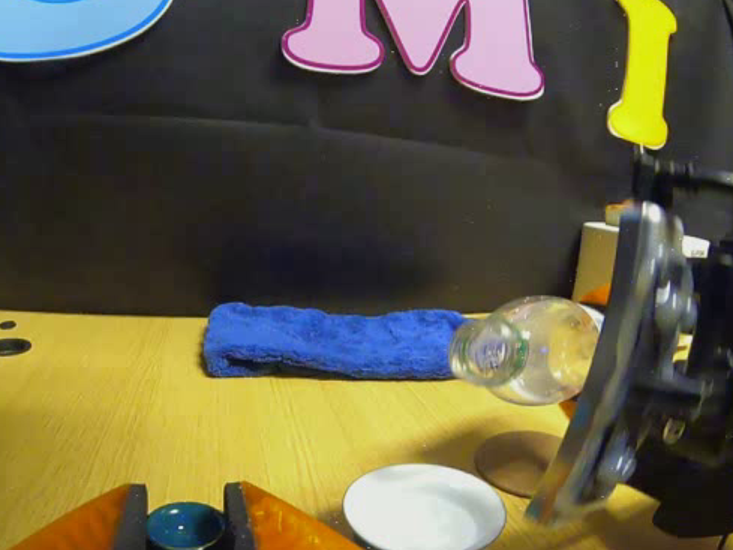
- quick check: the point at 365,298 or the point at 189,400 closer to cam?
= point at 189,400
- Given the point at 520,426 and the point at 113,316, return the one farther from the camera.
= point at 113,316
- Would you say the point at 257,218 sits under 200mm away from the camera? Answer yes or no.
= No
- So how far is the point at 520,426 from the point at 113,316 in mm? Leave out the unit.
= 492
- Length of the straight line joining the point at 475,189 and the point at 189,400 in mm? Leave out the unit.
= 433
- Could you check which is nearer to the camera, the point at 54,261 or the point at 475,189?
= point at 54,261
